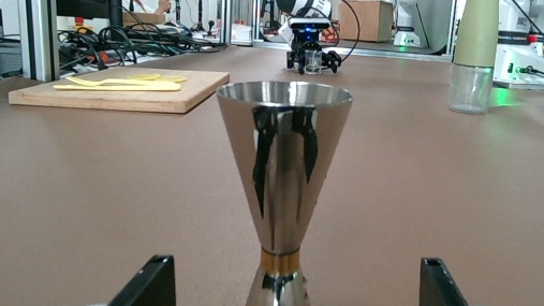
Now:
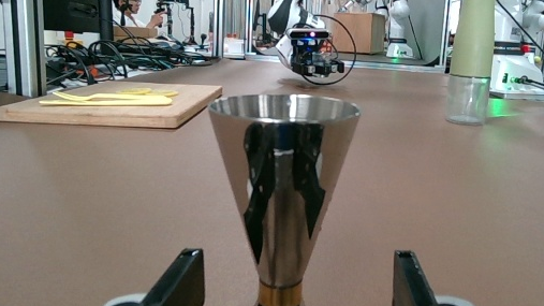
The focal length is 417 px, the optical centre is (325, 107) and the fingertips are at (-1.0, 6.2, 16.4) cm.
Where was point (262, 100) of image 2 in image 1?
[265, 86]
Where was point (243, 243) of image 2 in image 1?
[248, 220]
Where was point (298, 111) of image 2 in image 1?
[298, 96]
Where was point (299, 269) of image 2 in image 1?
[297, 239]
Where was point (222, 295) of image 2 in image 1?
[228, 267]
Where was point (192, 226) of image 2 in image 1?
[200, 204]
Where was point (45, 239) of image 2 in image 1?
[63, 216]
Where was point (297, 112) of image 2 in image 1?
[297, 97]
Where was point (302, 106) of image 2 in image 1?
[301, 92]
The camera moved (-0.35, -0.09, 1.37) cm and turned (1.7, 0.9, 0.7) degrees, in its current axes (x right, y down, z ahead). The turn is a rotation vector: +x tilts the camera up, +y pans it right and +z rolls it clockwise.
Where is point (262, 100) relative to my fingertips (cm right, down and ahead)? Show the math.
Match in image 1: (265, 86)
Lens distortion: small
With the camera's turn undone = (265, 86) rotated by (-1.7, -0.9, -0.7) degrees = (258, 99)
Disparity in x = 258 - 262 = -4 px, too small to triangulate
Depth ≈ 15.0 cm
Right of the camera = (x - centre x) × depth / focal length = (262 - 325) × 15.0 / 417 = -2.3 cm
Down from the camera = (y - centre y) × depth / focal length = (100 - 107) × 15.0 / 417 = -0.3 cm
From the fingertips = (right, down, depth) - fingertips = (-2.3, -0.3, 15.0) - (-1.0, 6.2, 16.4) = (-1.3, -6.5, -1.4) cm
Between the fingers? no
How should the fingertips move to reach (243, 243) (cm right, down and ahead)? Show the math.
Match in image 1: (248, 220)
Lens distortion: small
With the camera's turn undone = (248, 220) rotated by (-1.7, -0.9, -0.7) degrees = (242, 235)
Disparity in y = 235 - 243 = -8 px, too small to triangulate
Depth ≈ 27.1 cm
Right of the camera = (x - centre x) × depth / focal length = (243 - 325) × 27.1 / 417 = -5.3 cm
Down from the camera = (y - centre y) × depth / focal length = (243 - 107) × 27.1 / 417 = 8.8 cm
From the fingertips = (right, down, depth) - fingertips = (-5.3, 8.8, 27.1) - (-1.0, 6.2, 16.4) = (-4.3, 2.6, 10.7) cm
Between the fingers? no
